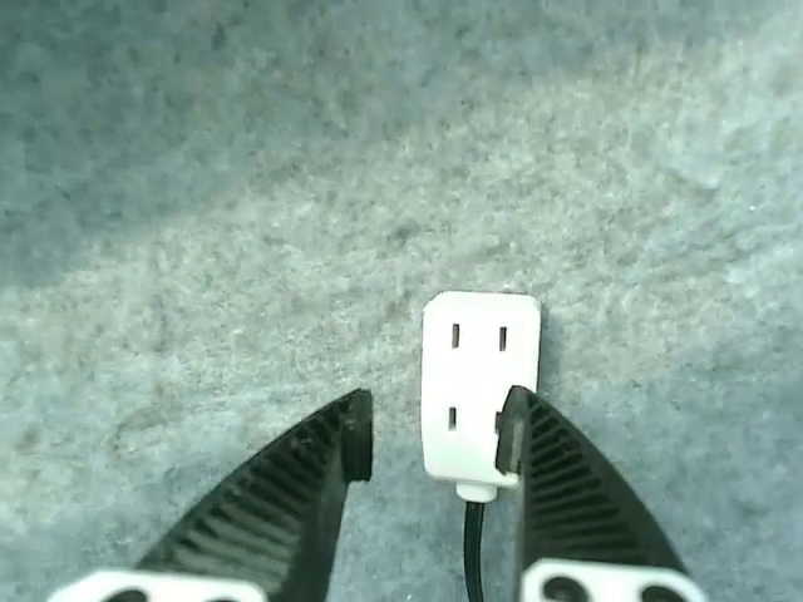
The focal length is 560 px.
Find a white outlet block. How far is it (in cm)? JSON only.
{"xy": [479, 363], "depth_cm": 14.5}
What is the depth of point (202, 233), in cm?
16.9
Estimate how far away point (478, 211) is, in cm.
15.9
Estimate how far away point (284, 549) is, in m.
0.082
